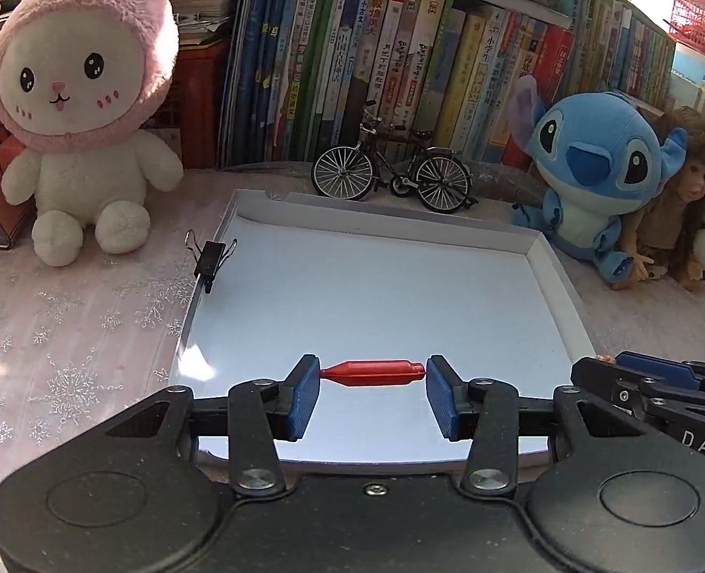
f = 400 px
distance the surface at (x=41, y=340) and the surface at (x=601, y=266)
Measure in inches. Estimated: 20.9 in.
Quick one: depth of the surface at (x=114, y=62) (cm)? 20.1 cm from the camera.
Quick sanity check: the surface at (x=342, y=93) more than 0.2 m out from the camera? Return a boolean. True
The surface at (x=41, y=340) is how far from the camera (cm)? That's 22.0 cm.
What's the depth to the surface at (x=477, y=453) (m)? 0.069 m, roughly.
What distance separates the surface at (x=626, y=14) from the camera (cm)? It's 32.8 cm away.
